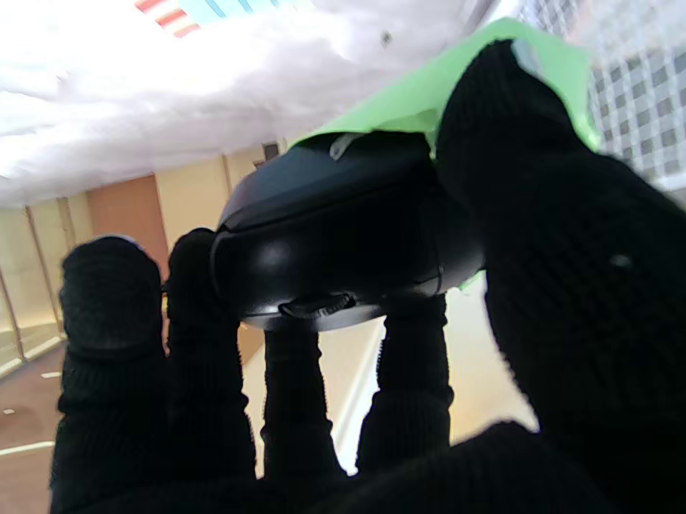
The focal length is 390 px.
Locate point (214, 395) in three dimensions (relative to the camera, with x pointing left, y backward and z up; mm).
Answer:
(39, -116, -42)

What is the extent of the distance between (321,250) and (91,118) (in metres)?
0.38

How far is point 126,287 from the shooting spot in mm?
86

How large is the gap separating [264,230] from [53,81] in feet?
0.97

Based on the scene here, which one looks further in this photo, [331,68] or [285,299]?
[331,68]

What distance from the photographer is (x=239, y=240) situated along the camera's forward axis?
0.354 ft

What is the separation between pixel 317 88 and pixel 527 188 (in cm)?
39.1

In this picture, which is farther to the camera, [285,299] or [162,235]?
[162,235]

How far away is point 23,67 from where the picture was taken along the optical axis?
0.835 ft

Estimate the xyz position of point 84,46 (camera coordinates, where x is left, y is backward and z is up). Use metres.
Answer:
(0.171, -0.247, 0.140)

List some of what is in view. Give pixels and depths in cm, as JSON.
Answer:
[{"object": "green-and-black mouse", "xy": [340, 235], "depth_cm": 9.9}]

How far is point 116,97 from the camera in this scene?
1.086ft

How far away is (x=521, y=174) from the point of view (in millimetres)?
66

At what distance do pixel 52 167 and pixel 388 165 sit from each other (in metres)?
0.56

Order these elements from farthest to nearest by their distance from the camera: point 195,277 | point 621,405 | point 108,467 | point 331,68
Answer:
point 331,68
point 195,277
point 108,467
point 621,405

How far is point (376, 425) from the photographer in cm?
12.7

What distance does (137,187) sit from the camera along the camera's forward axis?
644 mm

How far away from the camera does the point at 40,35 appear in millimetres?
226
